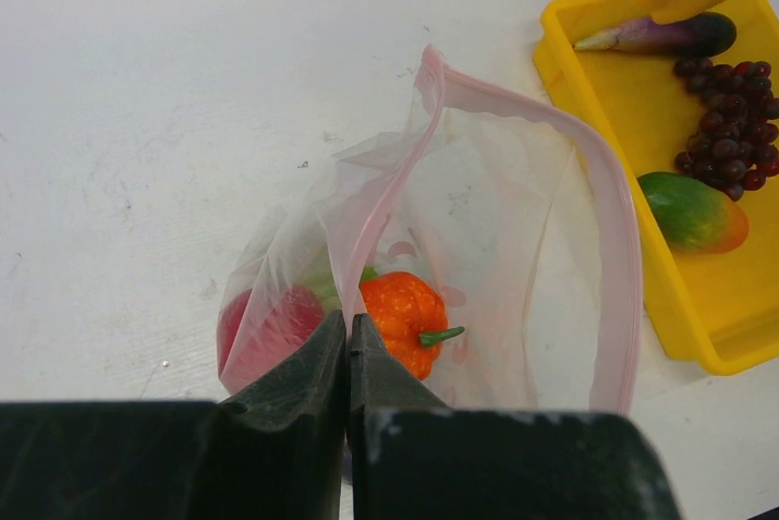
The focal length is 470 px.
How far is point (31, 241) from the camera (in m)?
0.398
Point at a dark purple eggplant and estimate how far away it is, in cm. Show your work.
Pixel: (702, 35)
Edges: (594, 34), (735, 34)
Apparent span = 735 − 594 = 141 px
Physical span ≈ 15.0 cm
Distance = focal length × physical span / apparent span = 470 × 15.0 / 141 = 50.0 cm
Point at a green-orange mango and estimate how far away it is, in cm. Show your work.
Pixel: (702, 220)
Edges: (679, 174), (718, 253)
Apparent span = √((718 − 679)² + (253 − 174)²) = 88 px
Physical span ≈ 8.2 cm
Distance = focal length × physical span / apparent span = 470 × 8.2 / 88 = 43.8 cm
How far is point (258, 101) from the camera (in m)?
0.453
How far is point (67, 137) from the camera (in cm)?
42.2
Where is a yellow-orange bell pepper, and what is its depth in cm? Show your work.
Pixel: (403, 304)
Edges: (370, 279), (439, 348)
Apparent span = √((439 − 370)² + (348 − 279)²) = 98 px
Physical span ≈ 6.6 cm
Distance = focal length × physical span / apparent span = 470 × 6.6 / 98 = 31.7 cm
